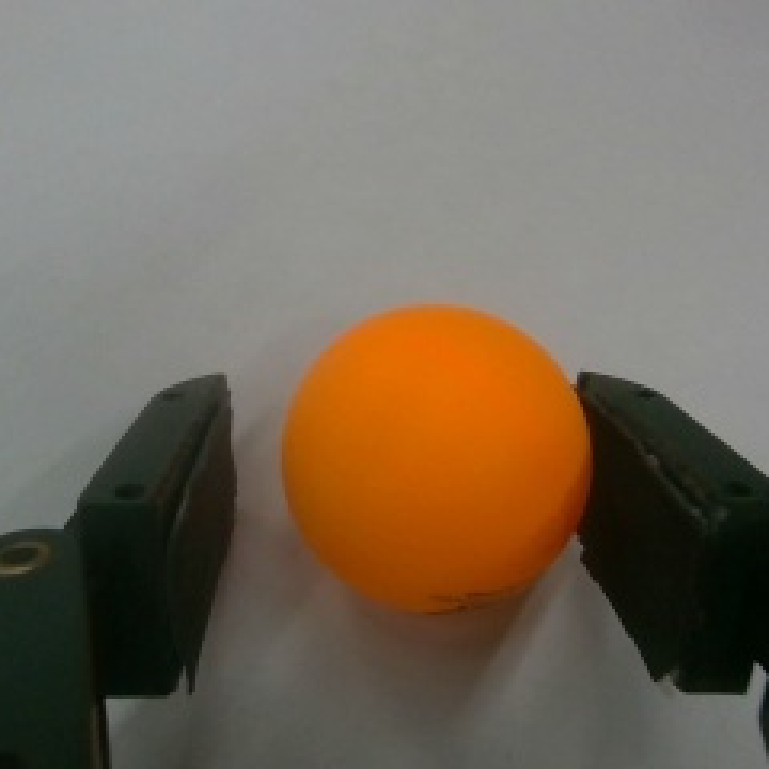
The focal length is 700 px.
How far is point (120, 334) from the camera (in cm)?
12.3
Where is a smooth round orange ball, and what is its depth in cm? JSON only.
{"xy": [434, 443], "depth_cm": 6.9}
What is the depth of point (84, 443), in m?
0.111
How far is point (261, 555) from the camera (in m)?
0.105
